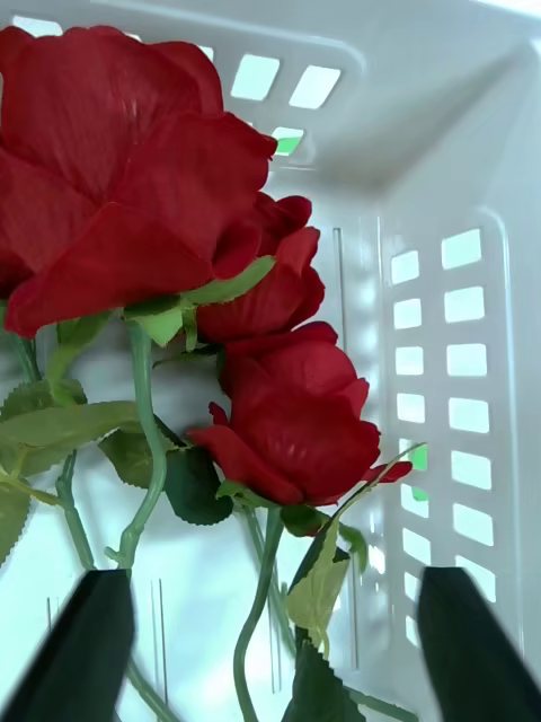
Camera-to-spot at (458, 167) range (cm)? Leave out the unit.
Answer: 19.7
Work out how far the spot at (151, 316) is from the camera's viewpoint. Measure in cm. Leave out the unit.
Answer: 12.8
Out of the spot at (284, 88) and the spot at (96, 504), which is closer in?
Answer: spot at (284, 88)
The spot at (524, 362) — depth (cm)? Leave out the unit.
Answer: 17.3
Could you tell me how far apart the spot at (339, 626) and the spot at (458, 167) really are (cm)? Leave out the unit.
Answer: 24.3
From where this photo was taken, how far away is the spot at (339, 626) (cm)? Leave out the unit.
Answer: 24.3
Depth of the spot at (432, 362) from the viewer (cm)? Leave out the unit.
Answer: 21.7
